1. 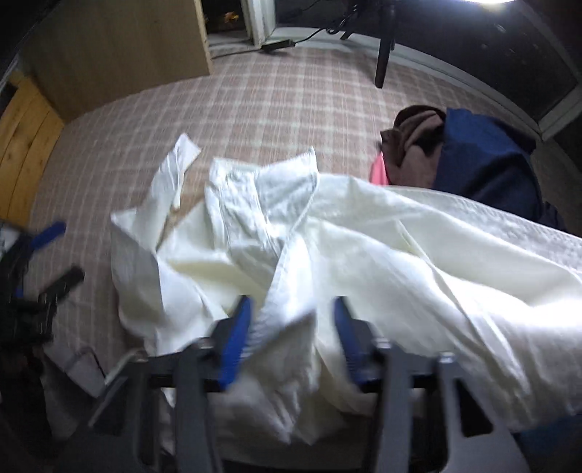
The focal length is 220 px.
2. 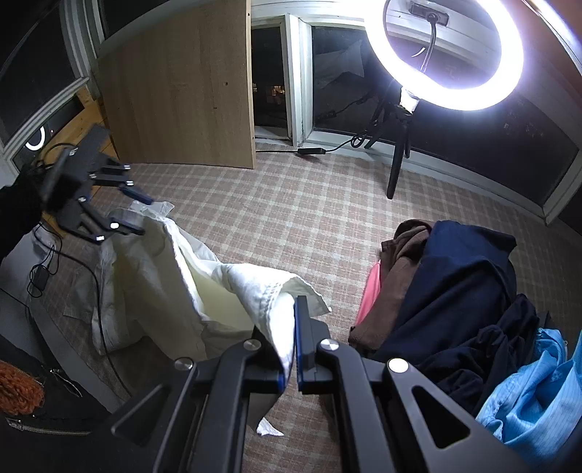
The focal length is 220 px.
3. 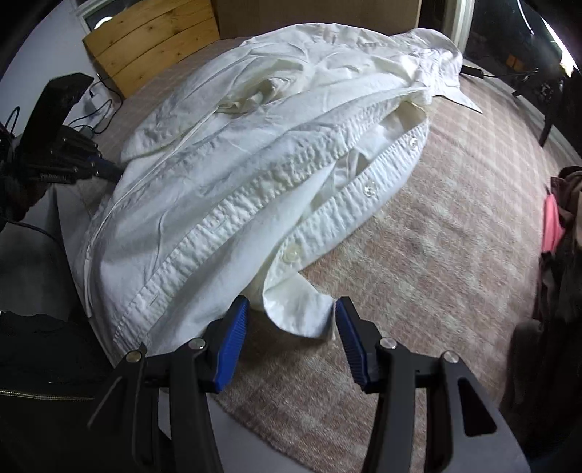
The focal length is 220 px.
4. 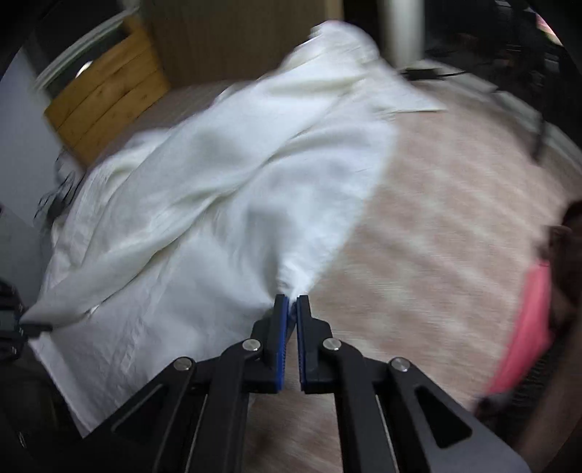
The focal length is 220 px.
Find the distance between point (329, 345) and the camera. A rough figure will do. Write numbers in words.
Seventy-three millimetres.

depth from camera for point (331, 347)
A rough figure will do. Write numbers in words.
Seventy-two millimetres.

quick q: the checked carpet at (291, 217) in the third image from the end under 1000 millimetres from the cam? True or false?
True.

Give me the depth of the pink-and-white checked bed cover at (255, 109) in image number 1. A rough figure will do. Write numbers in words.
Two hundred eighty-two millimetres.

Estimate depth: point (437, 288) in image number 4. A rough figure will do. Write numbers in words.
One hundred forty-two millimetres.

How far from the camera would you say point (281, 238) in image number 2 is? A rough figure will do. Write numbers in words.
Three hundred eighty-seven millimetres.

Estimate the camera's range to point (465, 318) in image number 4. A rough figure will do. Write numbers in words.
One hundred twenty-three millimetres.

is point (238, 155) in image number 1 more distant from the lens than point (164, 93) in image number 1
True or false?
False.

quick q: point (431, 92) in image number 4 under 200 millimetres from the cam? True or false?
False.

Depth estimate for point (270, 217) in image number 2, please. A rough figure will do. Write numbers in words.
Four hundred fifteen millimetres.

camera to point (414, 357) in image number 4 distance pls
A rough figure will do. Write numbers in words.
One hundred twenty-three millimetres.

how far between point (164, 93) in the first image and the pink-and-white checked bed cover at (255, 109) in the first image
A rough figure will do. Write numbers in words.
Two hundred thirteen millimetres.

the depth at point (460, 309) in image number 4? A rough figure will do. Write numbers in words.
One hundred twenty-eight millimetres.

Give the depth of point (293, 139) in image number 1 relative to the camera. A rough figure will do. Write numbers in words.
Two hundred sixty-eight millimetres.

